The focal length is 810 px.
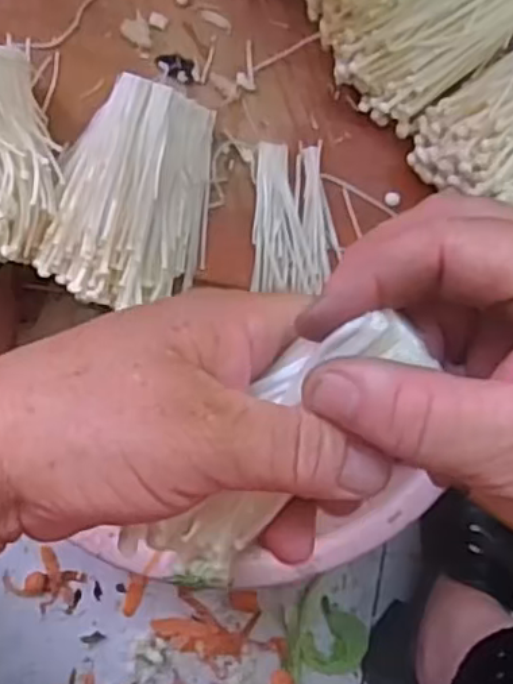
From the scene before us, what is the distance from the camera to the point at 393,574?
748 millimetres

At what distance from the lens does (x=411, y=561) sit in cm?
74.7

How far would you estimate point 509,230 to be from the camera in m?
0.21

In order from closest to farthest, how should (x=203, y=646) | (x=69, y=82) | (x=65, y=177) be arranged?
(x=65, y=177)
(x=69, y=82)
(x=203, y=646)

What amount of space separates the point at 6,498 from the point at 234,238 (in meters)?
0.27

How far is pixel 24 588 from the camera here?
699 millimetres

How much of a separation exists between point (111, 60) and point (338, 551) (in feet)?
1.14

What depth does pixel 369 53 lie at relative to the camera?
0.42 meters

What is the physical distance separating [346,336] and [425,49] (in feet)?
0.84

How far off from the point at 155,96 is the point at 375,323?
0.727 ft

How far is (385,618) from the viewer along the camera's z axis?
0.74m

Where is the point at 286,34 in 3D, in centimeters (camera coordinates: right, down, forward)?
(1.6, -17.0, 45.3)

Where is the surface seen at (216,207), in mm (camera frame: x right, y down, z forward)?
(-23, -75, 453)

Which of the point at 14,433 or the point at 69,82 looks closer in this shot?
the point at 14,433

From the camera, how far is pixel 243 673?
2.359 feet

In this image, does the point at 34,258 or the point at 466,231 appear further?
the point at 34,258

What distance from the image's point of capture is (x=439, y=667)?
63.0 cm

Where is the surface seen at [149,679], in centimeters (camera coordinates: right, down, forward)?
(-9.6, 30.3, 71.1)

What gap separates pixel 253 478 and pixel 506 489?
0.208 ft

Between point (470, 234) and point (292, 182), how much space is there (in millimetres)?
252

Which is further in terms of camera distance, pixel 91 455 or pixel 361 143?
pixel 361 143

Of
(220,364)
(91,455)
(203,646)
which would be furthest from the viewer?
(203,646)

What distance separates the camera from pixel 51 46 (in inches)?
17.27
